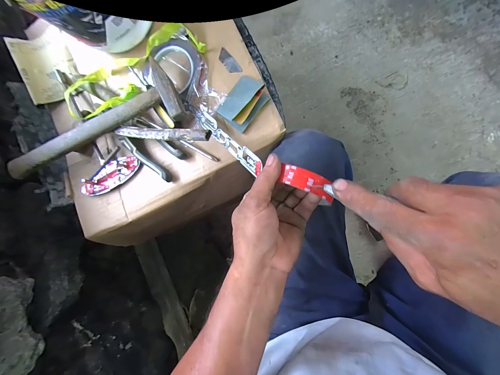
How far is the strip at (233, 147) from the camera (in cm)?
32.1
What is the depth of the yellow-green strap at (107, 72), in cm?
38.4
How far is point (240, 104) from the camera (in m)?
0.329
